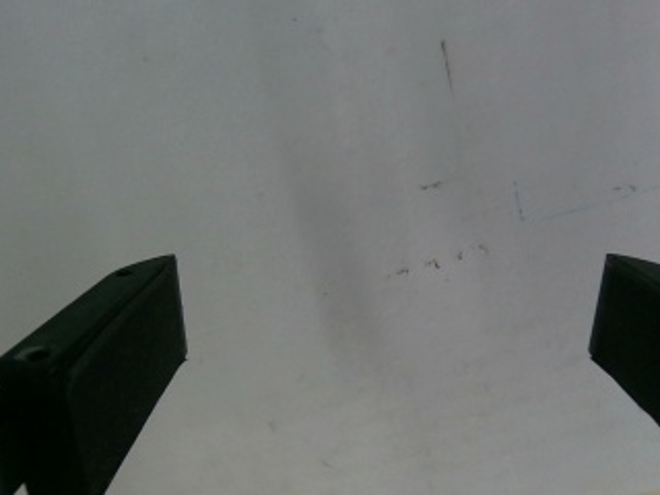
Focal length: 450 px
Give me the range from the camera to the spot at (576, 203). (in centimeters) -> 15.0 cm
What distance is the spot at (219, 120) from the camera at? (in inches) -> 6.1 in
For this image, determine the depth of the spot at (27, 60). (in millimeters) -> 155 mm
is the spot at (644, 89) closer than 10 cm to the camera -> no
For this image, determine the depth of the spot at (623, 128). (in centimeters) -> 14.3 cm
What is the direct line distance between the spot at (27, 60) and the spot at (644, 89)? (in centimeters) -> 20.5 cm
